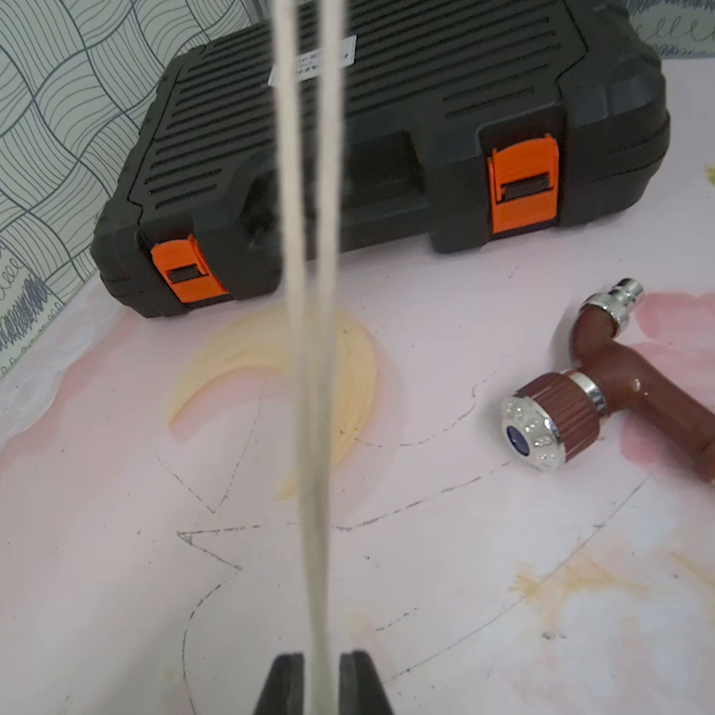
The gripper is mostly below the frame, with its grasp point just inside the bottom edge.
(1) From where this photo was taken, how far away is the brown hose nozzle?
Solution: 214 mm.
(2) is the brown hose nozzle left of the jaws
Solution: No.
